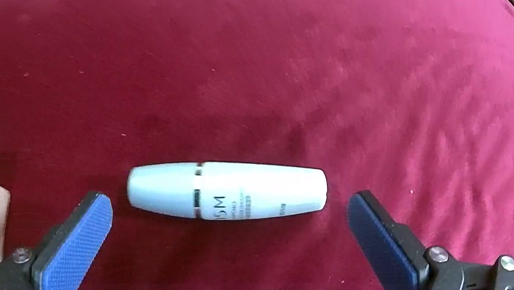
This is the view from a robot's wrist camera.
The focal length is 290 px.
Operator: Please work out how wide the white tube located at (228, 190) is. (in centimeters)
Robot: Best guess: 2.6 cm.
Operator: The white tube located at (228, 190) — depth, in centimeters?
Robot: I'd estimate 11.9 cm.
